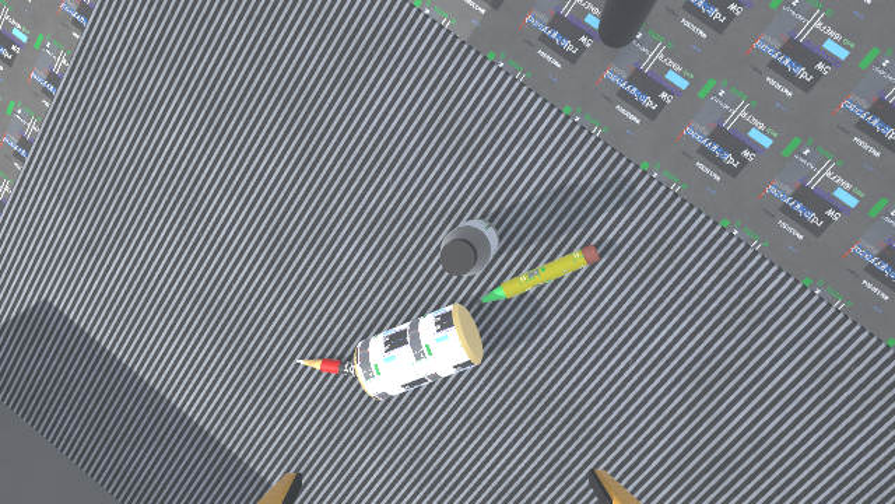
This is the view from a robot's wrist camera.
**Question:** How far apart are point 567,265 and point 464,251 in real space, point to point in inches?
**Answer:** 5

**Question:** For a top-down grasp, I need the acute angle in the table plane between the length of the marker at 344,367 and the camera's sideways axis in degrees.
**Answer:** 4

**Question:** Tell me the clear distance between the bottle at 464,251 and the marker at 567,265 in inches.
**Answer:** 1

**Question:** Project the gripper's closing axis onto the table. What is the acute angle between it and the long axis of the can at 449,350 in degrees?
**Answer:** 25

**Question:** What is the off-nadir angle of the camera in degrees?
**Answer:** 15

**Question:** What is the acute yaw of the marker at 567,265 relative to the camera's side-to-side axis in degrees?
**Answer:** 26

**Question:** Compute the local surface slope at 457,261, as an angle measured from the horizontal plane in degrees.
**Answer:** 0

